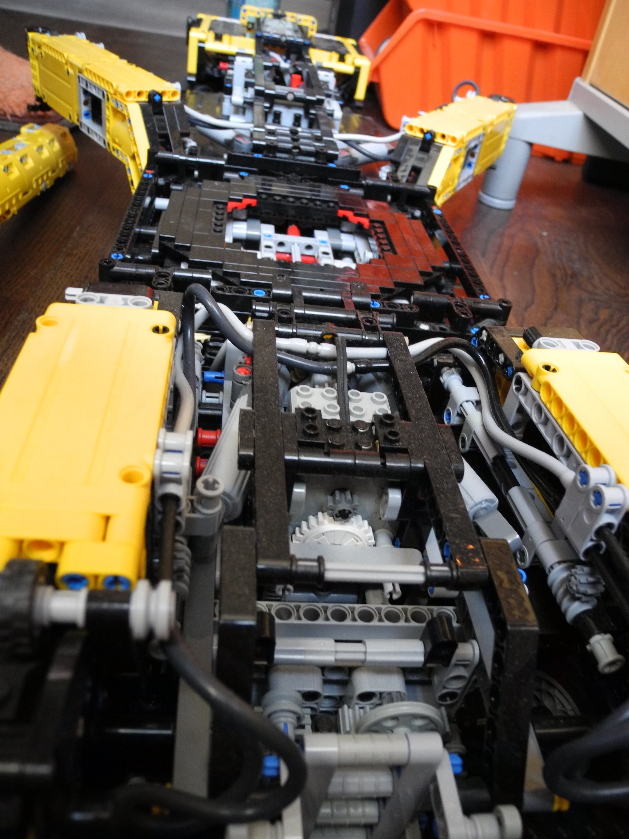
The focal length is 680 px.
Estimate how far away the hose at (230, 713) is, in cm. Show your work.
Endpoints: (175, 630), (175, 831)
Real size ≈ 4.3 cm
Apparent size = 831 - 630 = 201 px
Depth = focal length × real size / apparent size = 680 × 4.3 / 201 = 14.5 cm
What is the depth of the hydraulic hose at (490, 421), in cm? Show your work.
Endpoints: (423, 341), (570, 484)
Real size ≈ 6.9 cm
Apparent size = √((570 - 423)² + (484 - 341)²) = 205 px
Depth = focal length × real size / apparent size = 680 × 6.9 / 205 = 22.9 cm
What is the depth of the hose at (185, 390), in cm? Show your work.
Endpoints: (182, 336), (182, 432)
Real size ≈ 3.0 cm
Apparent size = 432 - 336 = 96 px
Depth = focal length × real size / apparent size = 680 × 3.0 / 96 = 21.2 cm
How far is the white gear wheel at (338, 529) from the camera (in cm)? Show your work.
Endpoints: (292, 535), (374, 539)
Real size ≈ 2.5 cm
Apparent size = √((374 - 292)² + (539 - 535)²) = 82 px
Depth = focal length × real size / apparent size = 680 × 2.5 / 82 = 20.7 cm
